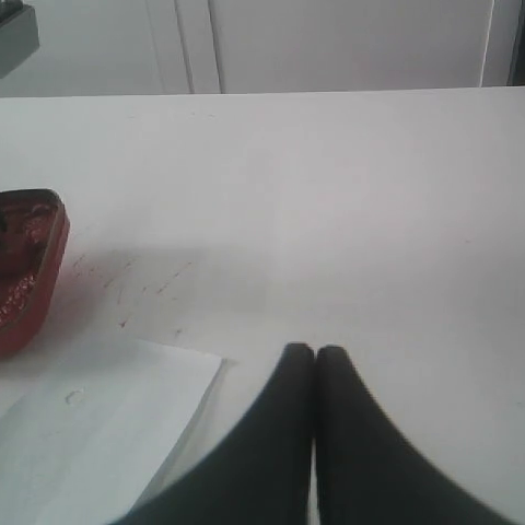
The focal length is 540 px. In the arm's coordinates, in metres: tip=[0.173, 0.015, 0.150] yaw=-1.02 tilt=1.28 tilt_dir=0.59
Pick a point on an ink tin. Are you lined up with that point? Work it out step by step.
Ink tin: at (6, 273)
Going straight down, the gripper lands: below the image
Error right in the image ≈ -0.230 m
Error up in the image ≈ 0.218 m
Image right, in the arm's axes = (cos(yaw), sin(yaw)) = (cos(-1.02), sin(-1.02)) = (0.523, -0.852)
Image up, in the arm's axes = (-sin(yaw), cos(yaw)) = (0.852, 0.523)
Move = error right · image right + error up · image up = -0.230 · (0.523, -0.852) + 0.218 · (0.852, 0.523) = (0.065, 0.310) m
New position = tip + move = (0.173, 0.015) + (0.065, 0.310) = (0.238, 0.325) m
Distance to move = √(0.065² + 0.310²) = 0.317 m
Lined up (within 0.02 m)? 0.317 ≥ 0.02, so no
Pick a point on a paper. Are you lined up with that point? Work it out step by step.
Paper: at (88, 426)
Going straight down, the gripper lands: below the image
Error right in the image ≈ -0.143 m
Error up in the image ≈ 0.108 m
Image right, in the arm's axes = (cos(yaw), sin(yaw)) = (cos(-1.02), sin(-1.02)) = (0.523, -0.852)
Image up, in the arm's axes = (-sin(yaw), cos(yaw)) = (0.852, 0.523)
Move = error right · image right + error up · image up = -0.143 · (0.523, -0.852) + 0.108 · (0.852, 0.523) = (0.017, 0.178) m
New position = tip + move = (0.173, 0.015) + (0.017, 0.178) = (0.190, 0.193) m
Distance to move = √(0.017² + 0.178²) = 0.179 m
Lined up (within 0.02 m)? 0.179 ≥ 0.02, so no
